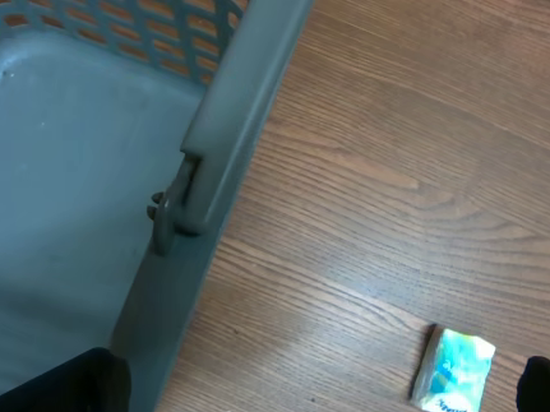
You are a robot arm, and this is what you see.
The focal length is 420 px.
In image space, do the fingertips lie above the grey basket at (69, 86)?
Nope
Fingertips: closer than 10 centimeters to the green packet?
Nope
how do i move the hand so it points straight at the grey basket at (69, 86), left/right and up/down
Left 23.0 centimeters; up 2.4 centimeters
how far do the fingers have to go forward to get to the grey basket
Roughly 32.6 centimeters
